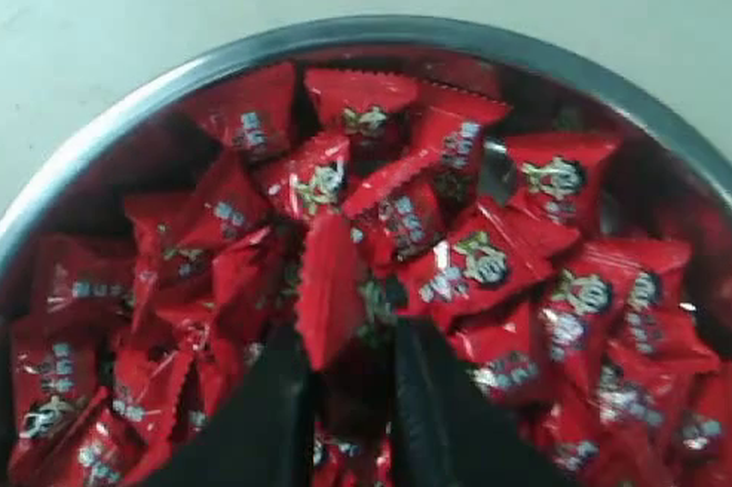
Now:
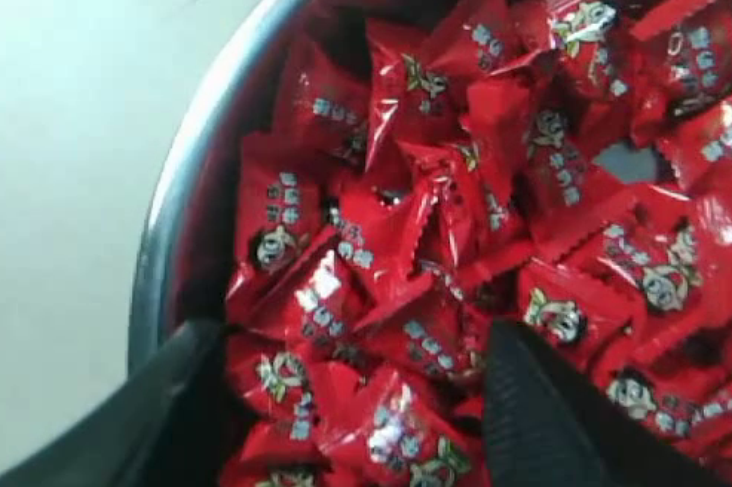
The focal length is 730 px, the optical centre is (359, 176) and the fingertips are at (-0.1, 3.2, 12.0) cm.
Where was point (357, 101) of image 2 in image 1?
[121, 272]
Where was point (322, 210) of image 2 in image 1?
[99, 370]
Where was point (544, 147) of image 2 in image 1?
[290, 297]
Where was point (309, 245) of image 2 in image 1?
[86, 407]
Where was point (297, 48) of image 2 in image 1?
[48, 247]
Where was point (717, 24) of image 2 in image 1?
[418, 192]
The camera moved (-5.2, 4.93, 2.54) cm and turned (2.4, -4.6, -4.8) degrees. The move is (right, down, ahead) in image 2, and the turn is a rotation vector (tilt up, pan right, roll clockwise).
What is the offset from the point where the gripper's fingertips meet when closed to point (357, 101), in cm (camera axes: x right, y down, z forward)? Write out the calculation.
Match in image 1: (121, 272)
Lens distortion: small
Corrected for the turn = (121, 272) rotated by (-2.4, 4.6, 4.8) degrees = (175, 283)
Shift in x = 175 - 357 = -182 px
Pixels from centre = 175 - 359 = -184 px
Depth = (focal length * move right - pixels from centre * move ahead) / shift = (730 * (-5.2) - (-184) * 2.54) / (-182) = (-3796 - (-467.36)) / (-182) = -3328.64 / (-182) = 18.3 cm
Right of the camera = (x - centre x) * depth / focal length = (357 - 359) * 18.3 / 730 = -0.1 cm
Down from the camera = (y - centre y) * depth / focal length = (101 - 176) * 18.3 / 730 = -1.9 cm
Offset = (right, down, depth) - fingertips = (-0.1, -1.9, 18.3) - (-0.1, 3.2, 12.0) = (0.0, -5.1, 6.3) cm
If I closed now, would that point be between the fingertips? no
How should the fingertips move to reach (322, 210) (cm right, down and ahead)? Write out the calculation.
Match in image 1: (99, 370)
Lens distortion: small
Corrected for the turn = (99, 370) rotated by (-2.4, 4.6, 4.8) degrees = (145, 378)
Shift in x = 145 - 322 = -177 px
Pixels from centre = 145 - 359 = -214 px
Depth = (focal length * move right - pixels from centre * move ahead) / shift = (730 * (-5.2) - (-214) * 2.54) / (-177) = (-3796 - (-543.56)) / (-177) = -3252.44 / (-177) = 18.4 cm
Right of the camera = (x - centre x) * depth / focal length = (322 - 359) * 18.4 / 730 = -0.9 cm
Down from the camera = (y - centre y) * depth / focal length = (210 - 176) * 18.4 / 730 = 0.9 cm
Offset = (right, down, depth) - fingertips = (-0.9, 0.9, 18.4) - (-0.1, 3.2, 12.0) = (-0.8, -2.3, 6.4) cm
If I closed now, would that point be between the fingertips? no
